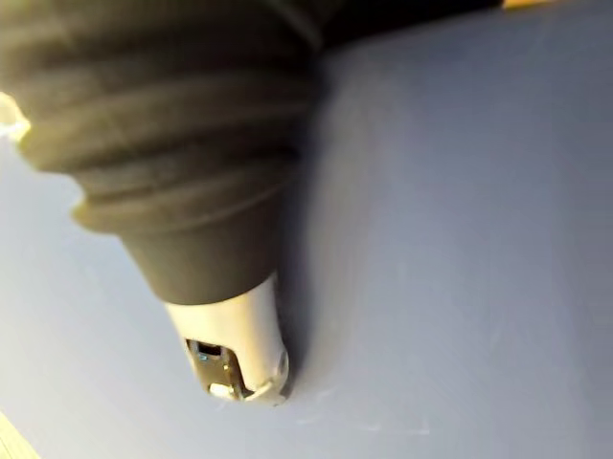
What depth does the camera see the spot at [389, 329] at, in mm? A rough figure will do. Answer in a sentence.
It's roughly 133 mm from the lens.
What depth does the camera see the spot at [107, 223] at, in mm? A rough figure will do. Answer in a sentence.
It's roughly 72 mm from the lens.
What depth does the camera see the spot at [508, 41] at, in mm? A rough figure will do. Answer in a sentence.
It's roughly 86 mm from the lens.
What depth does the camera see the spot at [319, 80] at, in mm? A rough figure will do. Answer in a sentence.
It's roughly 97 mm from the lens.
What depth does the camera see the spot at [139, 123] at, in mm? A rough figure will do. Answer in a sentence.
It's roughly 60 mm from the lens.
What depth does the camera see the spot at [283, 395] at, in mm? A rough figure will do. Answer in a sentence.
It's roughly 149 mm from the lens.
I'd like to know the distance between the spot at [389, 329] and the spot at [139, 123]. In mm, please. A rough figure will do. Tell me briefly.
Just about 123 mm.
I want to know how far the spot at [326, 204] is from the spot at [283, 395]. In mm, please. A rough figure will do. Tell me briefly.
Looks like 101 mm.
